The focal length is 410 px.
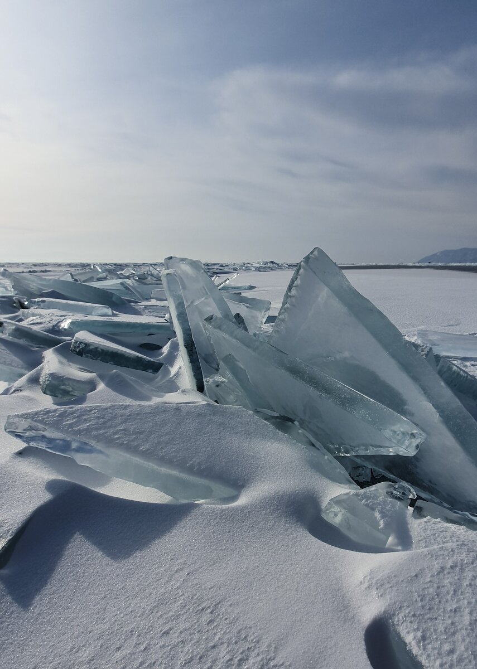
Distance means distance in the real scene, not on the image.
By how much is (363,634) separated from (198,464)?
387mm

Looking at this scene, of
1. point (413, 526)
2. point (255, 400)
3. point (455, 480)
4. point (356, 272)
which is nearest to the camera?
point (413, 526)

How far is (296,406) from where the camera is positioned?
96cm

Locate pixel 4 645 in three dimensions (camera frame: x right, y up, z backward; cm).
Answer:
(-26, -34, -45)

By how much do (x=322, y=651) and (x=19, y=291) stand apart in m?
4.31

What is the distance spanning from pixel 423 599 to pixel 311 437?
44cm

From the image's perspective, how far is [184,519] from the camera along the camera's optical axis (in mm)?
646

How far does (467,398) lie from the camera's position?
1139 millimetres

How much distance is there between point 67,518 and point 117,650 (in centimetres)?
25

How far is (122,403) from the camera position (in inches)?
39.5

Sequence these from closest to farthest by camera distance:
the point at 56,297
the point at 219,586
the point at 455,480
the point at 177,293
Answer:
the point at 219,586, the point at 455,480, the point at 177,293, the point at 56,297

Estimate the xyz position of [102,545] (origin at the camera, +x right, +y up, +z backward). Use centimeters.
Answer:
(-20, -30, -59)

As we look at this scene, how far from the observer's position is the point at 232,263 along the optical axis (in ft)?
80.9

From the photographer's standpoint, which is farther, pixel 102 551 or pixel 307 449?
pixel 307 449

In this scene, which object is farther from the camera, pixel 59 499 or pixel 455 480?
pixel 455 480

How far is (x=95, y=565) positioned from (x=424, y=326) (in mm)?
2686

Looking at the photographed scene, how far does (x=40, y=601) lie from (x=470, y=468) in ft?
2.51

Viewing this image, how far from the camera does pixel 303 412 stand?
0.95 meters

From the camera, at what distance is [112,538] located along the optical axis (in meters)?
0.61

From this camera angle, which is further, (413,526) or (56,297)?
(56,297)

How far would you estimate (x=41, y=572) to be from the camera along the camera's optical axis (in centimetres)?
55

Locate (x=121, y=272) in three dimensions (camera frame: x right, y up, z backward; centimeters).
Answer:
(-266, 141, -934)

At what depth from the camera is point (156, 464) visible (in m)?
0.76
